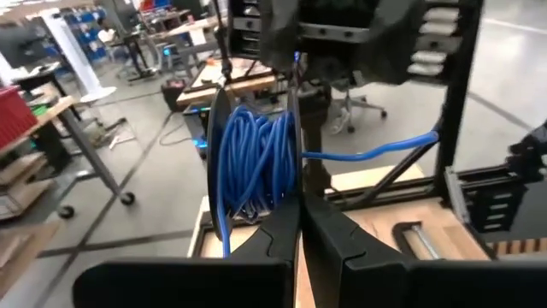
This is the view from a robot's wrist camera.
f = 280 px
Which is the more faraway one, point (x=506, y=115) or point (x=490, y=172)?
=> Point (x=506, y=115)
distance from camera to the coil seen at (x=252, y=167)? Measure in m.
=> Approx. 0.12 m
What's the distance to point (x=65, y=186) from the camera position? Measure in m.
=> Approx. 2.12 m
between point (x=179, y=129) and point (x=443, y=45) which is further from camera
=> Point (x=179, y=129)
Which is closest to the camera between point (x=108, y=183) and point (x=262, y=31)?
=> Point (x=262, y=31)
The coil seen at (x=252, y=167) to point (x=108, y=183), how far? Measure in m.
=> Approx. 2.47 m
